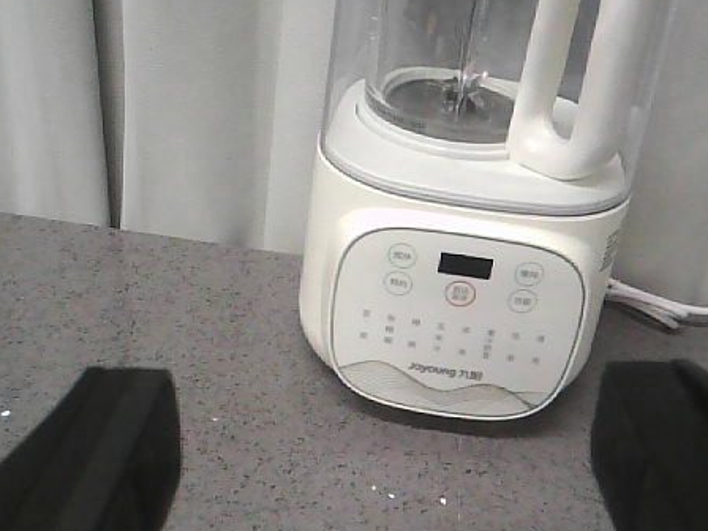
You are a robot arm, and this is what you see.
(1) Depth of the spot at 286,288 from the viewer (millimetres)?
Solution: It's about 634 millimetres away.
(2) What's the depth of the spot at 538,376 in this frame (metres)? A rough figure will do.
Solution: Depth: 0.48 metres.
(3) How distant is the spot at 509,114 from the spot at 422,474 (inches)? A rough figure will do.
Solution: That's roughly 9 inches.
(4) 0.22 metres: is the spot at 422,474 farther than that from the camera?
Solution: Yes.
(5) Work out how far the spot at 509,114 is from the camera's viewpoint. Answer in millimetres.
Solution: The spot at 509,114 sits about 471 millimetres away.
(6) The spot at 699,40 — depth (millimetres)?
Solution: Depth: 547 millimetres.
